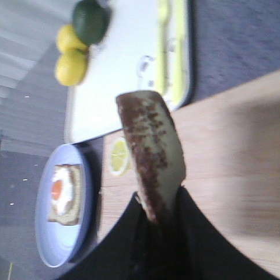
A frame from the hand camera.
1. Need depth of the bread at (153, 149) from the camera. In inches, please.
3.8 in
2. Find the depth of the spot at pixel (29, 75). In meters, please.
1.028 m
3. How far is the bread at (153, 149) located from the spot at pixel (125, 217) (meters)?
0.024 m
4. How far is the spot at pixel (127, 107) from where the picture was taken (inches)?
4.1 in
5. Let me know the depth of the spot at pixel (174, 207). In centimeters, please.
9.6 cm
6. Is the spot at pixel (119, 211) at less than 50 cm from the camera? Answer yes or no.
Yes
